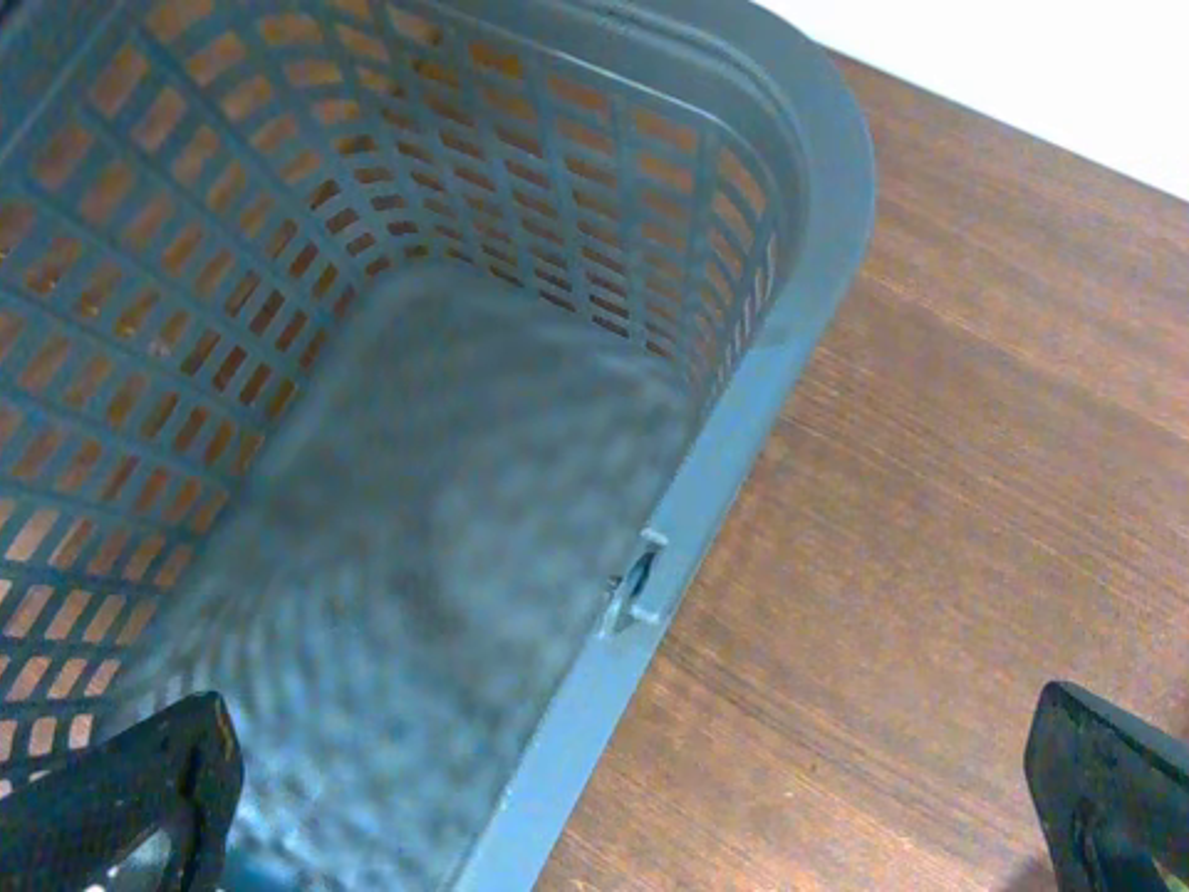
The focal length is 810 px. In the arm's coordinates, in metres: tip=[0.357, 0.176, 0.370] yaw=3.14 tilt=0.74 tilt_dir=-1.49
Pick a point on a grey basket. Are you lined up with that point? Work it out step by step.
Grey basket: pixel (496, 214)
Going straight down, the gripper lands at: (689, 689)
Error right in the image: about -0.095 m
Error up in the image: about 0.238 m
Image right, in the arm's axes = (cos(yaw), sin(yaw)) = (cos(3.14), sin(3.14)) = (-1.000, 0.002)
Image up, in the arm's axes = (-sin(yaw), cos(yaw)) = (-0.002, -1.000)
Move = error right * image right + error up * image up = -0.095 * (-1.000, 0.002) + 0.238 * (-0.002, -1.000) = (0.095, -0.238) m
Goal = tip + move = (0.357, 0.176) + (0.095, -0.238) = (0.452, -0.062) m
Length of the move = sqrt(0.095^2 + (-0.238)^2) = 0.256 m
Lined up (within 0.02 m)? 0.256 >= 0.02, so no
